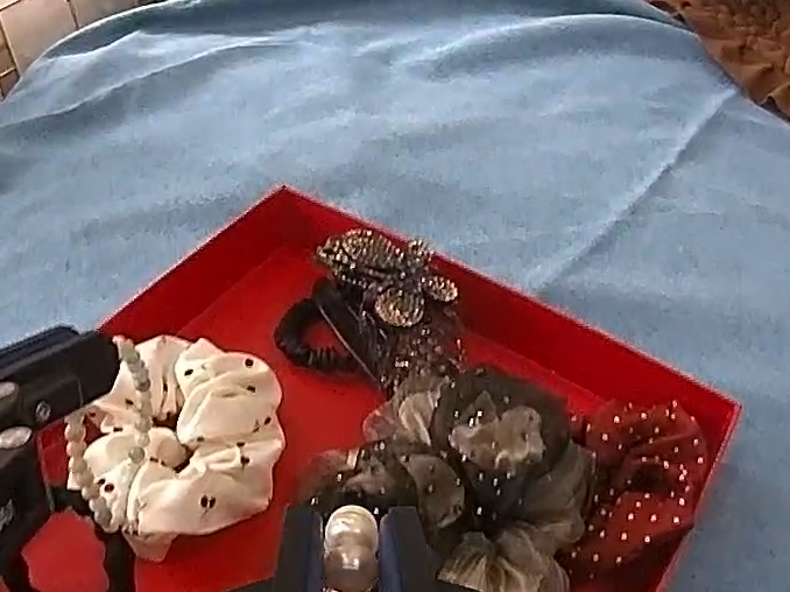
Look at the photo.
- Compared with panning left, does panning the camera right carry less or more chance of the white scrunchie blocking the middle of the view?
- Less
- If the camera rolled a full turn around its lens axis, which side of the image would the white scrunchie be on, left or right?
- Left
